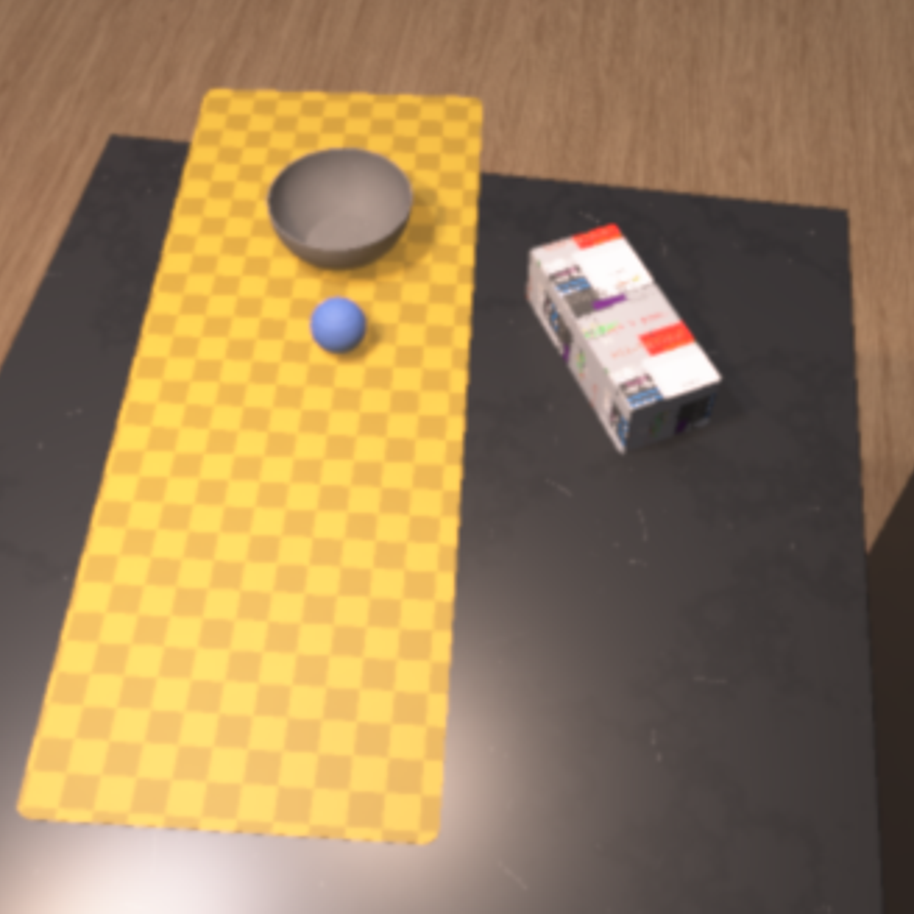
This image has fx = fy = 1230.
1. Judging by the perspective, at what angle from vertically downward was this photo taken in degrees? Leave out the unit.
34
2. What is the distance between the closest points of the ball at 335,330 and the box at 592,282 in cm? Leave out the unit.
12.2
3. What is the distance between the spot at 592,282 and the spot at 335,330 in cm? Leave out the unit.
17.8
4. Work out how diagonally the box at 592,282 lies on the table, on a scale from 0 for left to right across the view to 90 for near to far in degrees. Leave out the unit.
67
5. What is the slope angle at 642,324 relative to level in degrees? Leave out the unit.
0
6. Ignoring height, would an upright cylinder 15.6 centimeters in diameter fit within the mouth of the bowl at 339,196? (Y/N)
N.
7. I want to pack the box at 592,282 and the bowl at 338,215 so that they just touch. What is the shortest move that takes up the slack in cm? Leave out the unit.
9.4
